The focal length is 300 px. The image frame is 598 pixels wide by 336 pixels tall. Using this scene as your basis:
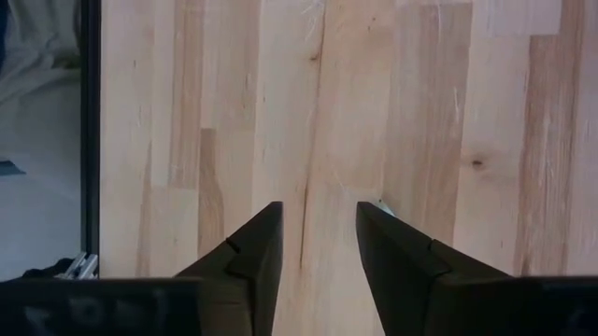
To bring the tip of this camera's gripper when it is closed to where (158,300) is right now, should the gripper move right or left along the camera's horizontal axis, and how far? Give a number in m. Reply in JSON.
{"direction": "left", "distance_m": 0.025}

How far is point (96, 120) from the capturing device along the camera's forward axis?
0.822ft

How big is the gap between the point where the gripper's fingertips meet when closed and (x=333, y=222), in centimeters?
9.7

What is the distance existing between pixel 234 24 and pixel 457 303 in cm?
21.5

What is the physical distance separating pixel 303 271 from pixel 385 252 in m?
0.141

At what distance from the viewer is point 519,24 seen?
0.167m

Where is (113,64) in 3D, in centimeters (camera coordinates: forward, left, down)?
(24.3, 14.8, -8.2)

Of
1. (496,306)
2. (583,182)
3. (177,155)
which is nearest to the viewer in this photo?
(496,306)

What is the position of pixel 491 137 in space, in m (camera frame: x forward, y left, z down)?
(0.174, -0.113, -0.017)

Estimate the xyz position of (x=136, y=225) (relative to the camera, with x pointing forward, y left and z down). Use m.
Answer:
(0.248, 0.131, 0.049)

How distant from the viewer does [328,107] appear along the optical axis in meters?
0.199

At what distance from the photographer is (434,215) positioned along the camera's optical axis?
185mm

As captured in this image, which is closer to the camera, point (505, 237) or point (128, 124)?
point (505, 237)

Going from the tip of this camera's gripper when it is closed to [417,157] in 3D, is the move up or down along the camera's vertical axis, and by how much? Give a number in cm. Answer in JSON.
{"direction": "up", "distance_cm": 2.4}

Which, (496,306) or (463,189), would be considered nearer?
(496,306)

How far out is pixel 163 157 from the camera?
23.6 centimetres

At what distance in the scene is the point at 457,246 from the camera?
0.598 ft

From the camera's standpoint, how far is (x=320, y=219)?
0.205 m

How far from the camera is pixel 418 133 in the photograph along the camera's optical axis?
185 millimetres

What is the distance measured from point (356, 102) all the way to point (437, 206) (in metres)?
0.082

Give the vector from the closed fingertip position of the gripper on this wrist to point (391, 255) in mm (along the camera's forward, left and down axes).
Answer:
(-33, -14, 4)

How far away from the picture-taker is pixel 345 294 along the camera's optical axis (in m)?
0.204

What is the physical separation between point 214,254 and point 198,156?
0.172 m

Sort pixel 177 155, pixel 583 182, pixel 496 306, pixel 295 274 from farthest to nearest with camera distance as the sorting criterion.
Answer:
pixel 177 155 → pixel 295 274 → pixel 583 182 → pixel 496 306

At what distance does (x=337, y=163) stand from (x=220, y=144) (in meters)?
0.086

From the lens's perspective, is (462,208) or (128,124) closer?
(462,208)
